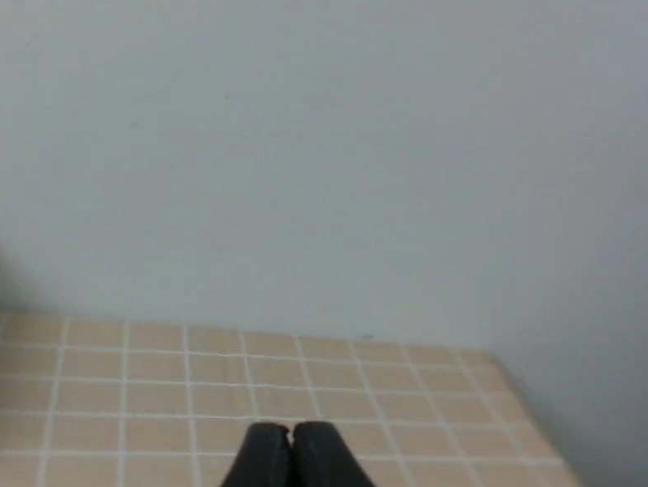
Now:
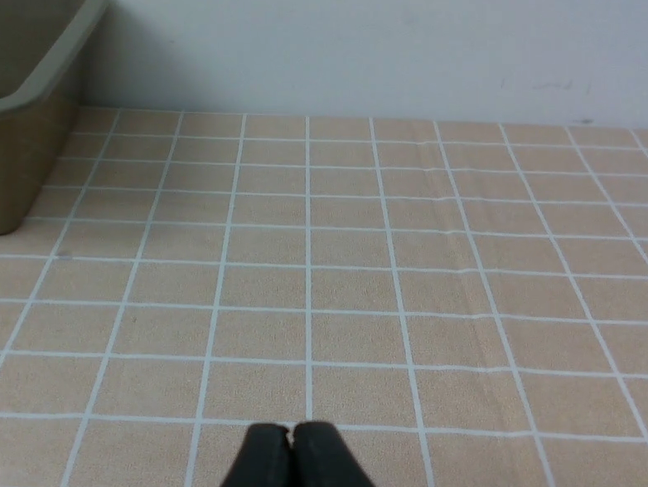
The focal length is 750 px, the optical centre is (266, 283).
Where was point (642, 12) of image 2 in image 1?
[407, 256]
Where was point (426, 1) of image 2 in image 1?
[234, 236]
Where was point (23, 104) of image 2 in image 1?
out of view
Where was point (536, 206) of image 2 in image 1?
hidden
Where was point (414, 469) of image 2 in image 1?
out of view
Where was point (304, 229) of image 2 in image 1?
[117, 455]
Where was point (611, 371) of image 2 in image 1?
out of view
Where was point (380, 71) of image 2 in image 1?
[195, 288]
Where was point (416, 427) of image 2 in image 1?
out of view
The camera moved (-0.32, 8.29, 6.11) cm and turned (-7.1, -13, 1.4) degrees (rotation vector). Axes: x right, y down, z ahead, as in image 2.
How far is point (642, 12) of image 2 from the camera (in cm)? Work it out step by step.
In image 1: (407, 256)
Lens distortion: small
Corrected for the turn = (407, 256) rotated by (7.1, 13, -1.4) degrees = (596, 150)
Disparity in y = 150 − 12 = 138 px
Pixels from centre = 150 − 283 = -133 px
Depth = (focal length × move down − pixels from centre × move ahead) ÷ disparity = (750 × 8.29 − (-133) × 6.11) ÷ 138 = (6217.5 − (-812.63)) ÷ 138 = 7030.13 ÷ 138 = 50.9 cm
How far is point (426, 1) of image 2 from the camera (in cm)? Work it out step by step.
In image 1: (234, 236)
Lens distortion: small
Corrected for the turn = (234, 236) rotated by (7.1, 13, -1.4) degrees = (404, 138)
Disparity in y = 138 − 1 = 137 px
Pixels from centre = 138 − 283 = -145 px
Depth = (focal length × move down − pixels from centre × move ahead) ÷ disparity = (750 × 8.29 − (-145) × 6.11) ÷ 137 = (6217.5 − (-885.95)) ÷ 137 = 7103.45 ÷ 137 = 51.9 cm
